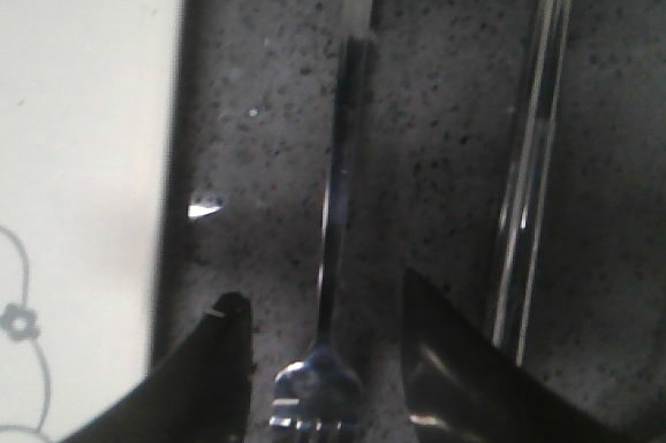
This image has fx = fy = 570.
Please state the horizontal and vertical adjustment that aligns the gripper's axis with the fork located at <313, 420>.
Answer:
0.005 meters to the left / 0.049 meters down
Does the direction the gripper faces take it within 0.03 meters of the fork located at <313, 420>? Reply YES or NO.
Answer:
NO
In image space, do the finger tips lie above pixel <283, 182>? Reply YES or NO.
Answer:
NO
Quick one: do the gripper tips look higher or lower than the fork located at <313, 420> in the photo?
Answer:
higher
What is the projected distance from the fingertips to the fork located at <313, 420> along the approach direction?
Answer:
0.027 meters
